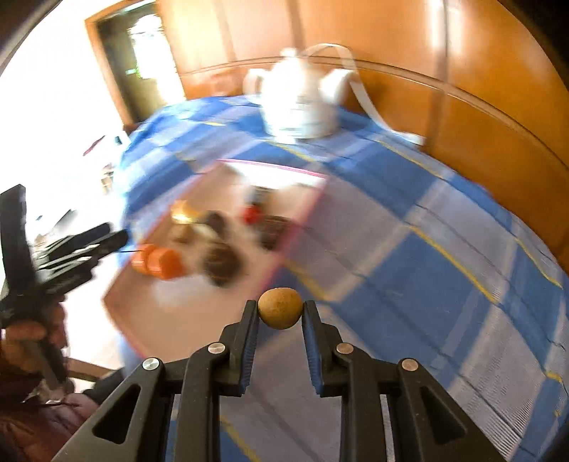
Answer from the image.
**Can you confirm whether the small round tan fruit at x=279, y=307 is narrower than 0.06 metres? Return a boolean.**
true

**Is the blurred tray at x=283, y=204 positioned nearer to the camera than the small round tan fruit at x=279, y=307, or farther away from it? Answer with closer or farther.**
farther

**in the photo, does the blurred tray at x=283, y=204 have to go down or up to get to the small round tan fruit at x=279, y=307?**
down

